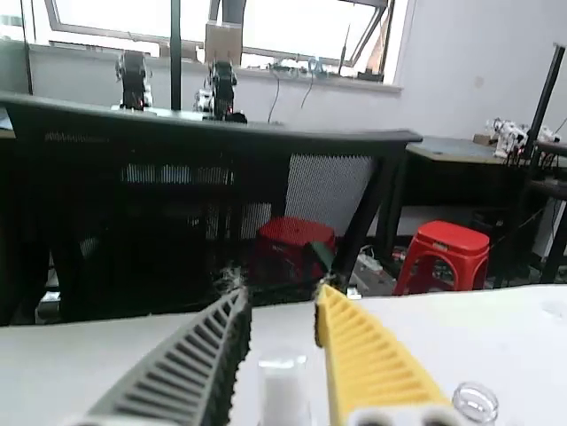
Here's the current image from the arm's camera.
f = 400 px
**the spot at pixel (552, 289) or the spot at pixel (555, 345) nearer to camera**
The spot at pixel (555, 345)

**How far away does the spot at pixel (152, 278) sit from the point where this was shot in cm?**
58.8 cm

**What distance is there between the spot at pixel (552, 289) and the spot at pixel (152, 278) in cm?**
56.8 cm

